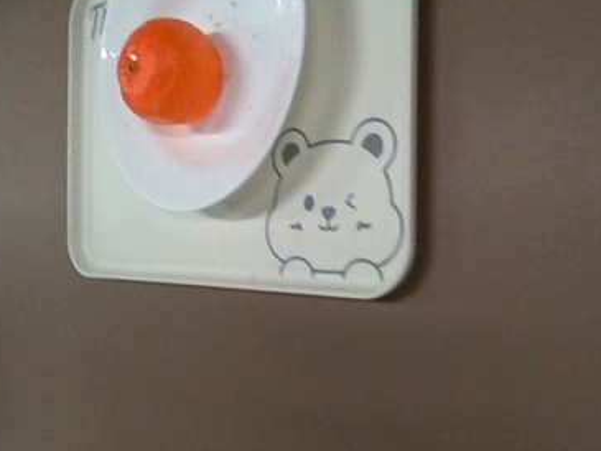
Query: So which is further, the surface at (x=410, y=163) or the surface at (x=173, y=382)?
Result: The surface at (x=173, y=382)
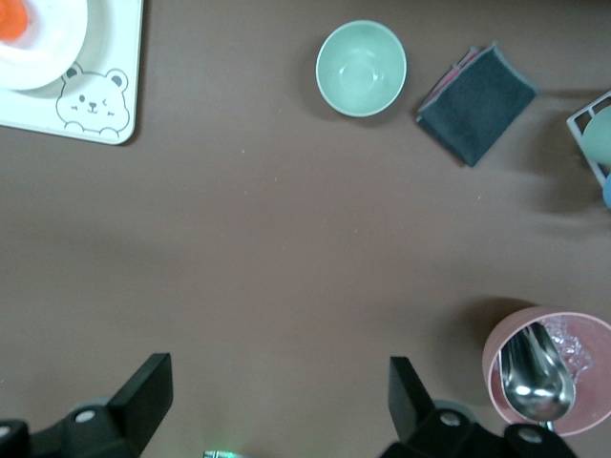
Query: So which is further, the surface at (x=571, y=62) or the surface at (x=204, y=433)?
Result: The surface at (x=204, y=433)
